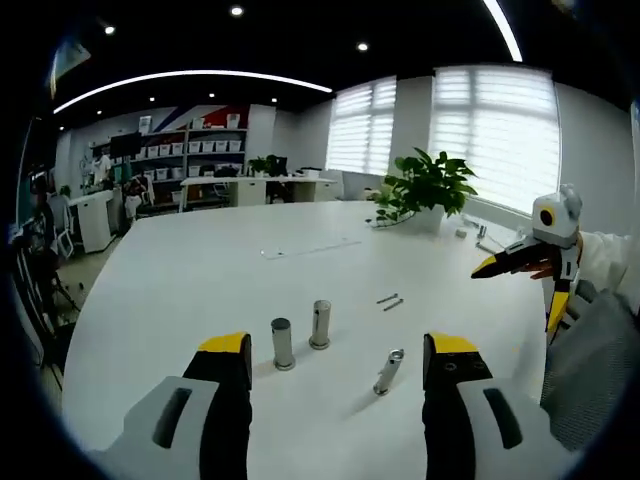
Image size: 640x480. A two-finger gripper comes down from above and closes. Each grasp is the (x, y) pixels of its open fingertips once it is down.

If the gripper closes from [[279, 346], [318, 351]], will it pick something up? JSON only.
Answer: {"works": false, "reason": "finger_hits_object"}

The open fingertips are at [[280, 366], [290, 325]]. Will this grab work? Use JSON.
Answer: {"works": true}

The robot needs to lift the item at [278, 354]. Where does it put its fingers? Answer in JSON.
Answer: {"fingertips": [[263, 341], [300, 347]]}

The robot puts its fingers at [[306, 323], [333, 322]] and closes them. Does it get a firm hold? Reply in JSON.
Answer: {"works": true}

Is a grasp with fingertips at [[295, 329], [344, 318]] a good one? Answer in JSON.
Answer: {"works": true}

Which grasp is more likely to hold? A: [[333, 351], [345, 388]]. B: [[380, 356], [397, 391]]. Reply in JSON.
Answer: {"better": "B", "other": "misses"}

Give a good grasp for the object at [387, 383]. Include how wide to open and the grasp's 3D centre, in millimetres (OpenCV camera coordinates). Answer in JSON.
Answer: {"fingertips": [[383, 360], [394, 386]], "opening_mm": 35, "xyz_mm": [56, 129, 178]}

